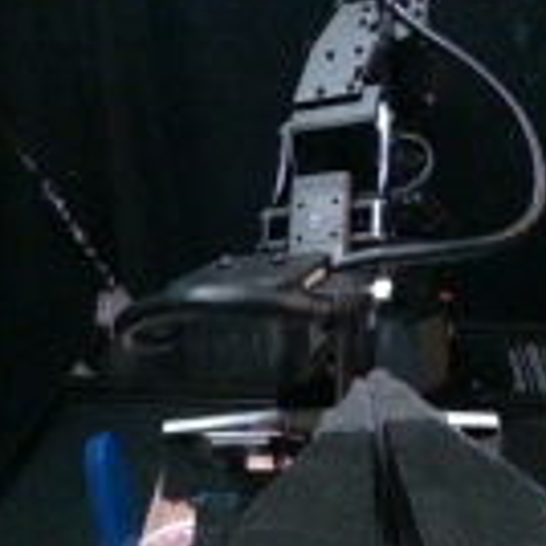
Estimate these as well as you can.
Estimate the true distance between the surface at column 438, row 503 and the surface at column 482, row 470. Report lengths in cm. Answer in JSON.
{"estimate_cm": 0.9}
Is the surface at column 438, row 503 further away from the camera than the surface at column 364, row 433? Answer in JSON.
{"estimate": false}
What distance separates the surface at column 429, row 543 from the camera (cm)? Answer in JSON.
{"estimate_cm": 7.8}
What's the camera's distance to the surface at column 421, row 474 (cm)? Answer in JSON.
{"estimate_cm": 9.2}
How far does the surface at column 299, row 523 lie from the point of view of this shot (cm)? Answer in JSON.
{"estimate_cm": 9.0}
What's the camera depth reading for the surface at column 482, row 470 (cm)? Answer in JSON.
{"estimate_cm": 8.8}
